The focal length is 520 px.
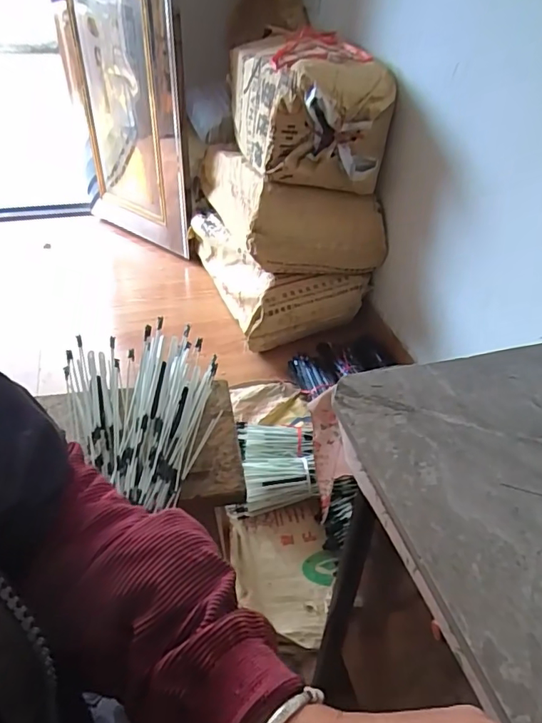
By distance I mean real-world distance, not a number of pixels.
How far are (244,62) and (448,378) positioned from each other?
1.421 meters

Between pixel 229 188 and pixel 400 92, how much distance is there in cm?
65.9

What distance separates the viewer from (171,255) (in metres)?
2.254

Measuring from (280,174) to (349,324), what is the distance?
619 millimetres

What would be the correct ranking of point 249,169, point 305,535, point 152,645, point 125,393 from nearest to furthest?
point 152,645 < point 125,393 < point 305,535 < point 249,169

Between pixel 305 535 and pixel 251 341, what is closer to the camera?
pixel 305 535

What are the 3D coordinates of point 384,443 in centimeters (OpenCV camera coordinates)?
(9.1, 6.6, 41.4)

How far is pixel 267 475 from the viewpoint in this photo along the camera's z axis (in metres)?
1.215

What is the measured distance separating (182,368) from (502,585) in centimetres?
55.3

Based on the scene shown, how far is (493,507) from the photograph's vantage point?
372 mm

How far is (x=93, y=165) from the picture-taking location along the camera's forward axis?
260.0 centimetres

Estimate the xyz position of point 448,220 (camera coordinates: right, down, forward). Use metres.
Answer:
(0.523, -0.415, 1.522)

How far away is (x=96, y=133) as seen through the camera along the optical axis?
94.94 inches

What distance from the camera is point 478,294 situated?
5.352 feet

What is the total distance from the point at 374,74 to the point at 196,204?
1038 mm

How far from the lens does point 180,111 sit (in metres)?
2.188

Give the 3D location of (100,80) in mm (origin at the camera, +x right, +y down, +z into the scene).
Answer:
(-749, -1236, 2288)

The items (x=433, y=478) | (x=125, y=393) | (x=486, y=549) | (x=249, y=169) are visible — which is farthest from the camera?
(x=249, y=169)

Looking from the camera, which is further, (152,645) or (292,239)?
(292,239)

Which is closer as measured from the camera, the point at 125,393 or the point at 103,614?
the point at 103,614

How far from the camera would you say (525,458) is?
0.410 metres

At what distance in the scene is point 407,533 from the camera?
35.5cm

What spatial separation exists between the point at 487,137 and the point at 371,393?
1.196m
